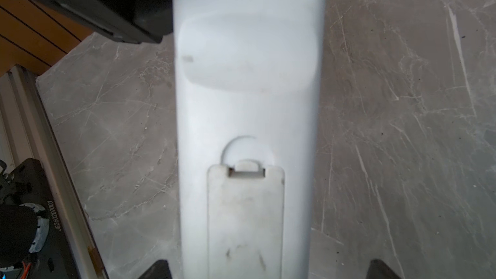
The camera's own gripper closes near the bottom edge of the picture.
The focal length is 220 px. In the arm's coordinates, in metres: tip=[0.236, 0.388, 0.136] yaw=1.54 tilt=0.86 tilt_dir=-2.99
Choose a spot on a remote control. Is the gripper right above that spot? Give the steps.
Remote control: at (243, 193)
Spot straight below the gripper: (269, 270)
Gap right in the image ~ -0.001 m
Gap up in the image ~ 0.024 m
Image right, in the arm's axes = (cos(yaw), sin(yaw)) = (cos(1.54), sin(1.54)) = (0.031, 1.000)
Image up, in the arm's axes = (-sin(yaw), cos(yaw)) = (-1.000, 0.031)
Move = gap right * image right + gap up * image up = -0.001 * (0.031, 1.000) + 0.024 * (-1.000, 0.031) = (-0.024, 0.000) m
Target = tip + move = (0.236, 0.388) + (-0.024, 0.000) = (0.212, 0.388) m
Distance to move = sqrt((-0.024)**2 + 0.000**2) = 0.024 m
Lined up (within 0.02 m)? 0.024 >= 0.02, so no
